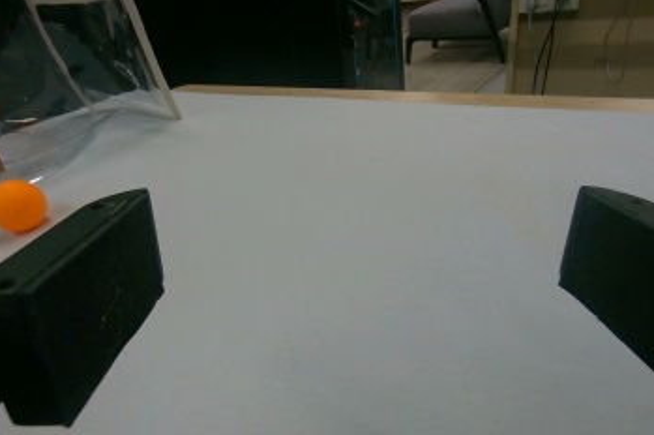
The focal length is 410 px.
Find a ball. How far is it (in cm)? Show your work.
Pixel: (15, 205)
Edges: (14, 179), (14, 233)
Size in the image = 233 - 179 = 54 px
Actual size ≈ 4.2 cm
Distance from the camera = focal length · actual size / size in the image = 410 · 4.2 / 54 = 31.9 cm
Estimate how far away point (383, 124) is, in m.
0.403
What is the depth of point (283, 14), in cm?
149.8
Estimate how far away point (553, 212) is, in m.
0.238
